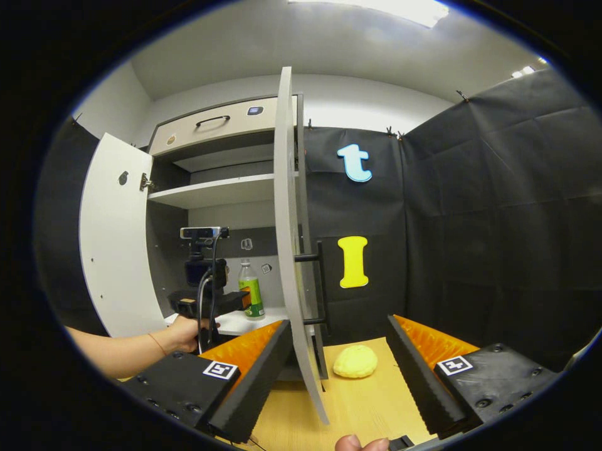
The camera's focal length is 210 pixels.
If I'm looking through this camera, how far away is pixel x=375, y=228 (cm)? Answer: About 108.8 cm.
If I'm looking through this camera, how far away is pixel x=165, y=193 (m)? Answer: About 0.494 m.
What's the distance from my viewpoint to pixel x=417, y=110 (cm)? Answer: About 137.0 cm.
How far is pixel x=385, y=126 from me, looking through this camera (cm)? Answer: About 124.1 cm.
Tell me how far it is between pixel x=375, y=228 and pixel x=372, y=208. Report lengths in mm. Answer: About 134 mm.
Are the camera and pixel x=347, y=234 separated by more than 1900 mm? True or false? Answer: False.
